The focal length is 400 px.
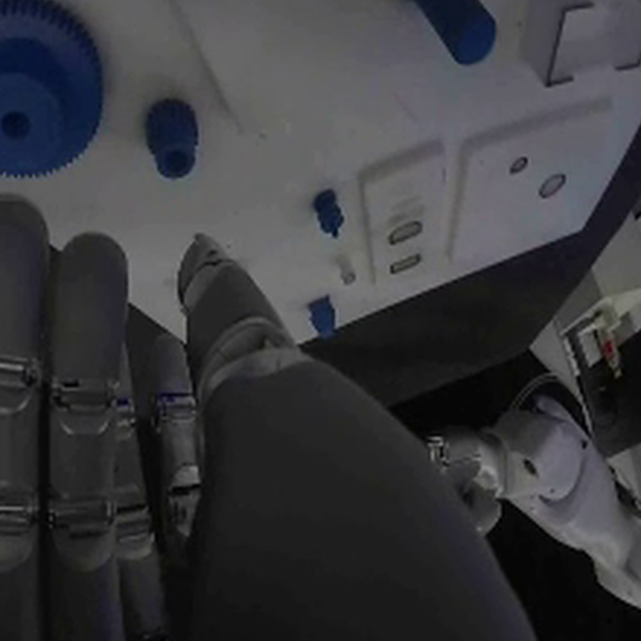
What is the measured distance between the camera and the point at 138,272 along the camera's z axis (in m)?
0.23

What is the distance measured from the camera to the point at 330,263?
29.0 centimetres

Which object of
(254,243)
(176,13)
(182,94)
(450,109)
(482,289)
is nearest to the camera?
(176,13)

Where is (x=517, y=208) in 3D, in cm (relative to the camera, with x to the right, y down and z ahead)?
(15.2, -7.2, 28.8)

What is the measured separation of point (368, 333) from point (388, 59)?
0.29 m

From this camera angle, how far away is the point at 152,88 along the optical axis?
0.14 meters

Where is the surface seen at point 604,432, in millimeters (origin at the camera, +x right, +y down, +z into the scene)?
(1316, 343, 1548)

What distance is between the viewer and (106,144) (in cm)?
15.0

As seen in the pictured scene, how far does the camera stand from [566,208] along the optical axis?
0.31m

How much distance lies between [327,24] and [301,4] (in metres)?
0.01

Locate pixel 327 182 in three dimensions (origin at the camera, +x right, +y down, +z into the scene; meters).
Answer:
(0.005, -0.063, 0.223)

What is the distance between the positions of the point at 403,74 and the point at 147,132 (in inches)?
4.64

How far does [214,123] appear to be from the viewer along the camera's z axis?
0.544 ft

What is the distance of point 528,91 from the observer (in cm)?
20.3

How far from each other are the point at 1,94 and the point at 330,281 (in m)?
0.24

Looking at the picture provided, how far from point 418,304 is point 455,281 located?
43 millimetres

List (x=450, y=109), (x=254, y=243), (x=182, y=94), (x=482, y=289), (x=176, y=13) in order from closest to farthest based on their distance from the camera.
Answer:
1. (x=176, y=13)
2. (x=182, y=94)
3. (x=450, y=109)
4. (x=254, y=243)
5. (x=482, y=289)

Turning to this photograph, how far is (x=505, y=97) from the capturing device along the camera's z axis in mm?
204

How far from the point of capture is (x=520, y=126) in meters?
0.22

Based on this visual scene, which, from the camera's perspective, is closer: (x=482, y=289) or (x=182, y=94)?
(x=182, y=94)

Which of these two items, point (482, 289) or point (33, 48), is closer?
point (33, 48)

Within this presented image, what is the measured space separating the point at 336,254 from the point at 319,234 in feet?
0.10

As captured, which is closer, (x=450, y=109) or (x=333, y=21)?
(x=333, y=21)
